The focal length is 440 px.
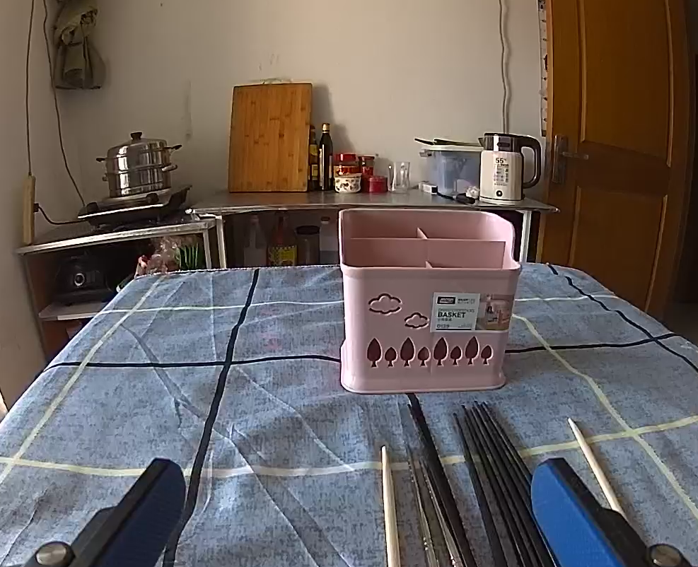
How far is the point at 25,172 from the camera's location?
3.871 feet

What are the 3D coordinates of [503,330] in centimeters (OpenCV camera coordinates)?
(13.0, 3.8, 35.0)

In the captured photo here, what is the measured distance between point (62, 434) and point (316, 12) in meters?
1.74

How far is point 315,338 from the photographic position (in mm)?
448

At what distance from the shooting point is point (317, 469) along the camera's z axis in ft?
0.88

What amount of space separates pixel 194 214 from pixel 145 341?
0.91m

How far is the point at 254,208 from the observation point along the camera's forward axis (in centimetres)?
128.4

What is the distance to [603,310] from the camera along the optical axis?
0.53m

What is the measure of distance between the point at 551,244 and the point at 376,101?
2.879ft

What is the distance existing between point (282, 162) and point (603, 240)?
4.270ft

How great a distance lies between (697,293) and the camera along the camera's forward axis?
259.1 centimetres

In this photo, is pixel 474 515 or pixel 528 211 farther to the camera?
pixel 528 211

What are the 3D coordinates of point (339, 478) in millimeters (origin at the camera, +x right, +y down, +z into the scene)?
(-6, 124, 258)

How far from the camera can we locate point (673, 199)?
1505 mm

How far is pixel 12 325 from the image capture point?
1.14 m

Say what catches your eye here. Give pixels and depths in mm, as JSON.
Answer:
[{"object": "pink plastic utensil basket", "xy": [430, 305], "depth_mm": 341}, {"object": "white electric kettle", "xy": [505, 169], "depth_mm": 1319}]

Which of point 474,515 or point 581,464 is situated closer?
point 474,515

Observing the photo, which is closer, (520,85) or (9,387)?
(9,387)
